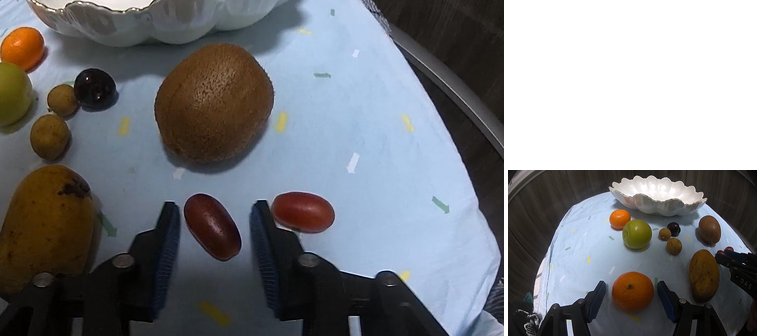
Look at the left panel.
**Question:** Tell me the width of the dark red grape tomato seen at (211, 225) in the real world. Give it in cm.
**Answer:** approx. 1.9 centimeters

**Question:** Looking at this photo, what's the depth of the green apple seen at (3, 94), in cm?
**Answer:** approx. 14.2 centimeters

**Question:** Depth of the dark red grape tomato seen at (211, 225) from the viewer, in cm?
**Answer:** approx. 11.3 centimeters

